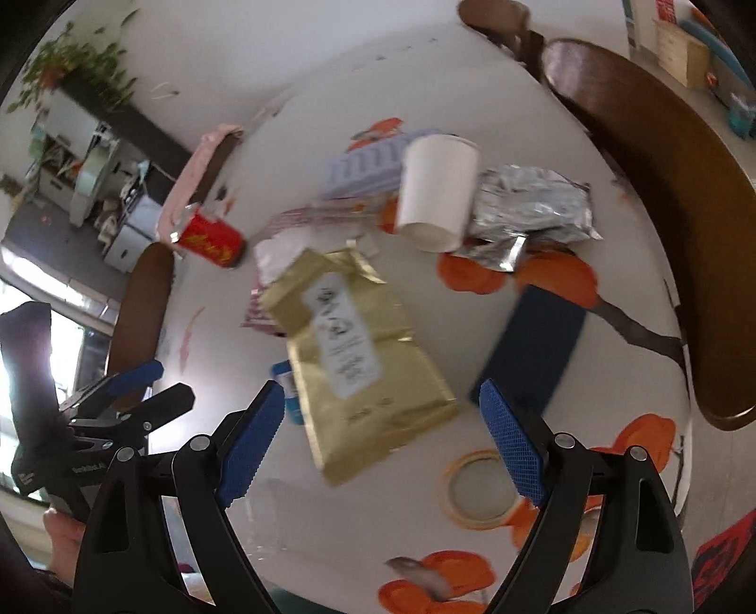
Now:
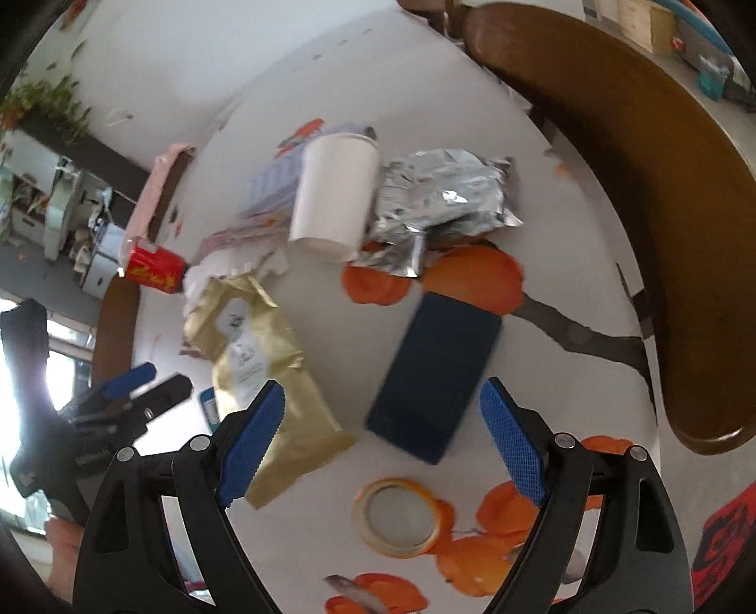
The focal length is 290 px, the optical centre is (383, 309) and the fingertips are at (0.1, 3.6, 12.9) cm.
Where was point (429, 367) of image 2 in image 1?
[528, 348]
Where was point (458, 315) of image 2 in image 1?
[552, 307]
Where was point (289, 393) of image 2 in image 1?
[396, 367]
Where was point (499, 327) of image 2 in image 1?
[583, 319]
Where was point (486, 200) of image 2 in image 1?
[577, 215]
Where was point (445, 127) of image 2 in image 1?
[524, 145]
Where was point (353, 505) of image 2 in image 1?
[440, 478]
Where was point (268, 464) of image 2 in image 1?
[361, 439]
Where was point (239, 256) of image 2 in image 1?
[322, 235]
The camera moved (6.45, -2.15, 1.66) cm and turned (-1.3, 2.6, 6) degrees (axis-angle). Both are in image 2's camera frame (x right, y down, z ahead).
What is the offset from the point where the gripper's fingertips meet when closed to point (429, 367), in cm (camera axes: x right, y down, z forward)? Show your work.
Same point in image 1: (528, 348)
Lens distortion: too large to triangulate
Estimated depth ≈ 16.7 cm
Right of the camera = (x − centre x) × depth / focal length = (429 − 383) × 16.7 / 290 = 2.6 cm
Down from the camera = (y − centre y) × depth / focal length = (367 − 309) × 16.7 / 290 = 3.3 cm
Offset = (right, down, depth) − fingertips = (2.6, 3.3, 16.7) − (0.1, 3.6, 12.9) = (2.5, -0.3, 3.8) cm
Between the fingers? no
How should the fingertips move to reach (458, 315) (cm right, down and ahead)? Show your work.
Same point in image 1: (552, 307)
Lens distortion: too large to triangulate
Estimated depth ≈ 16.8 cm
Right of the camera = (x − centre x) × depth / focal length = (458 − 383) × 16.8 / 290 = 4.3 cm
Down from the camera = (y − centre y) × depth / focal length = (315 − 309) × 16.8 / 290 = 0.3 cm
Offset = (right, down, depth) − fingertips = (4.3, 0.3, 16.8) − (0.1, 3.6, 12.9) = (4.2, -3.3, 3.9) cm
Between the fingers? no
